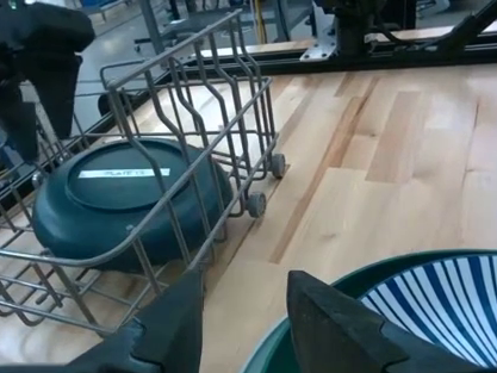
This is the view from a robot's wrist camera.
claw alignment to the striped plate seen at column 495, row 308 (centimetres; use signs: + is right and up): (16, -7)
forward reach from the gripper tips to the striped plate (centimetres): 10
